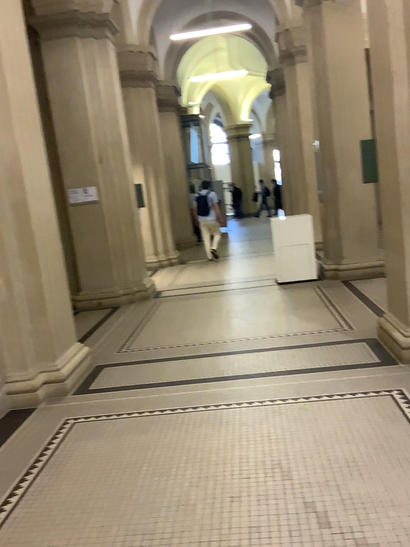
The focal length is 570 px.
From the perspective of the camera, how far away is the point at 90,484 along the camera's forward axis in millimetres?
3154

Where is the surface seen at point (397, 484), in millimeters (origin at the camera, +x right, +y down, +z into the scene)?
(947, 1037, 2801)

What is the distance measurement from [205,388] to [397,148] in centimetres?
237

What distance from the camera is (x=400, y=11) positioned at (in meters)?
4.16

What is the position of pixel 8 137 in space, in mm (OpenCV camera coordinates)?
(-1573, -1086, 4548)

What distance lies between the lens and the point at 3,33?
15.0ft

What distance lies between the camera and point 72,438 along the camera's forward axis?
3818mm

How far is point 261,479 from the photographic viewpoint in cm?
301

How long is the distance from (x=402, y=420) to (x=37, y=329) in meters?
2.95

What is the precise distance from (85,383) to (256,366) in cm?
149

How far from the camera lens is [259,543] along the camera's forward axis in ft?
8.11

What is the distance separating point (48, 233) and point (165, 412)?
1.82 metres

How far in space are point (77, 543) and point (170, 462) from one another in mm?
799

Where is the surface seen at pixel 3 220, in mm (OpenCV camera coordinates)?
(-1602, -422, 4505)

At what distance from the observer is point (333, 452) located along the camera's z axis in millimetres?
3210

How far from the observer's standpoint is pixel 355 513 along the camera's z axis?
2.60 meters

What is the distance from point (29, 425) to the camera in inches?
163
